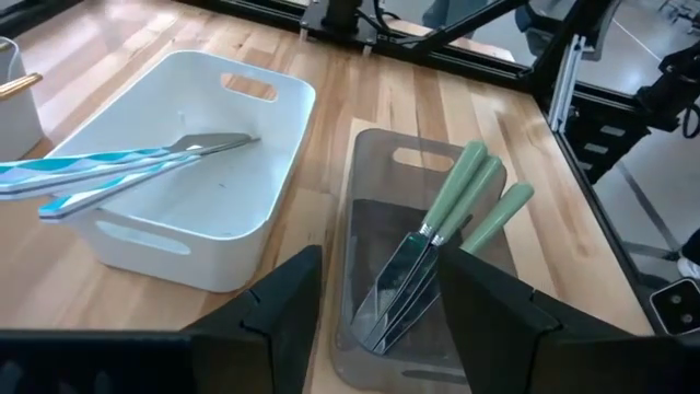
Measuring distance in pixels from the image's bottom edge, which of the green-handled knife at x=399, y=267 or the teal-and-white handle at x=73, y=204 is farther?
the teal-and-white handle
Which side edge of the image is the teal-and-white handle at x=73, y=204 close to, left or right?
left
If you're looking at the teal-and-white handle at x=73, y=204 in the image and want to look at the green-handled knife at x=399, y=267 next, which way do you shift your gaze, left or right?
right
